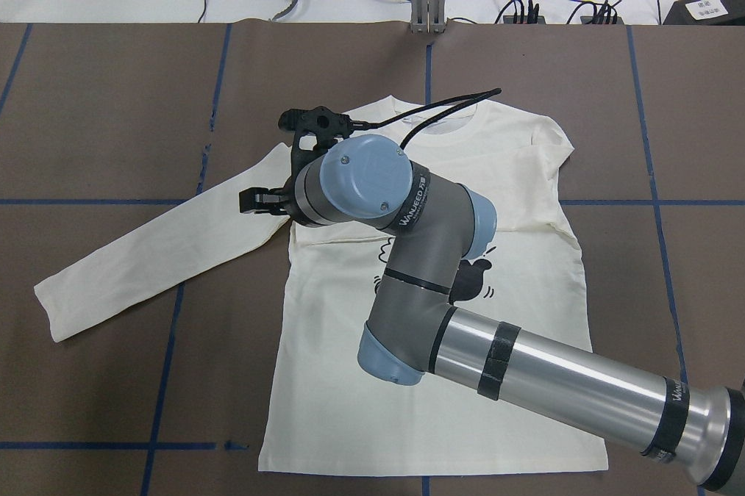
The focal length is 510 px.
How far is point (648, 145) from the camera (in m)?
0.94
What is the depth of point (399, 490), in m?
0.74
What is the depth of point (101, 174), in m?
0.91
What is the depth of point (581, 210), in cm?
89.5
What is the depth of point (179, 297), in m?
0.83
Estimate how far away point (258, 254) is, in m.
0.86
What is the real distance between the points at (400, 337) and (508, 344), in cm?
10.9
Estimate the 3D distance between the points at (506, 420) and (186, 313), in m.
0.53
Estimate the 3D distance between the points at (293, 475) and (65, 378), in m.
0.39
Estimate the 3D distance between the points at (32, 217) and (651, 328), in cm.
105.4
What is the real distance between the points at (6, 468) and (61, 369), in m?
0.15
